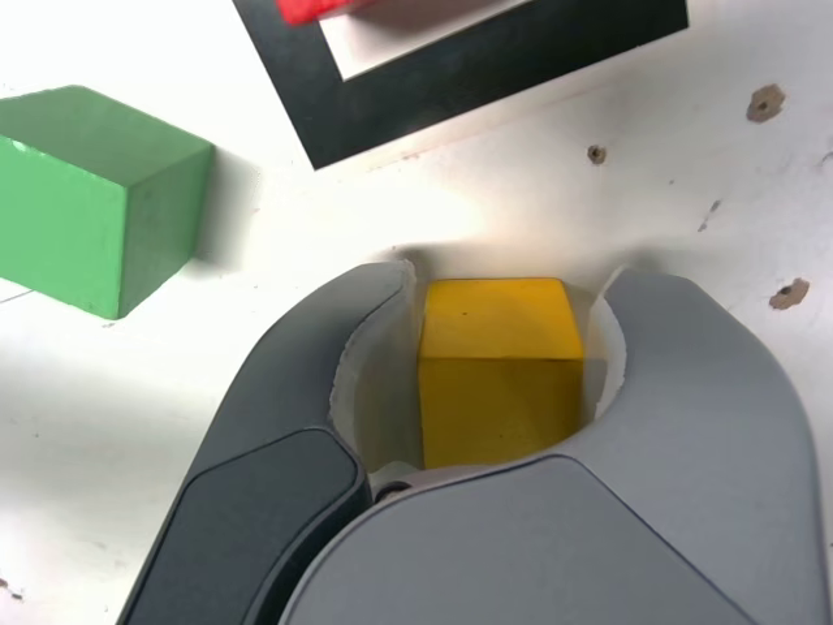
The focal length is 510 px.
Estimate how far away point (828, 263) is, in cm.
13.6
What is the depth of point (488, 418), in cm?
12.4
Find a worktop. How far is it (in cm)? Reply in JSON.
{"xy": [677, 171], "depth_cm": 12.9}
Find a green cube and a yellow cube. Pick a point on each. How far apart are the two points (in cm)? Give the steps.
Green cube: at (98, 195), depth ≈ 11.1 cm
Yellow cube: at (497, 369), depth ≈ 11.9 cm
Difference across the image ≈ 9.7 cm
Depth difference = 11.9 - 11.1 = 0.8 cm
Distance = √(difference across the image² + depth difference²) = √(9.7² + 0.8²) = 9.7 cm
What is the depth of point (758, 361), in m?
0.076
